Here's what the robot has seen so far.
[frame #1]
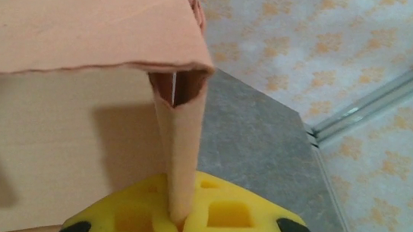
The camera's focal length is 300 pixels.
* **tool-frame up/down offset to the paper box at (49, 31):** 54 mm up
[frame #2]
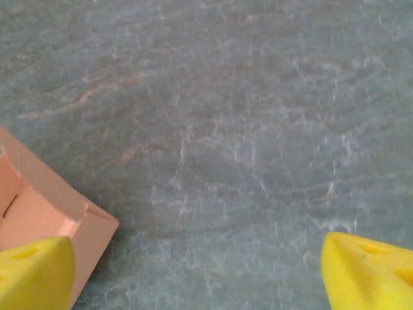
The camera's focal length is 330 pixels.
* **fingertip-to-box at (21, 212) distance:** 299 mm
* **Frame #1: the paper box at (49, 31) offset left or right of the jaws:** 27 mm left
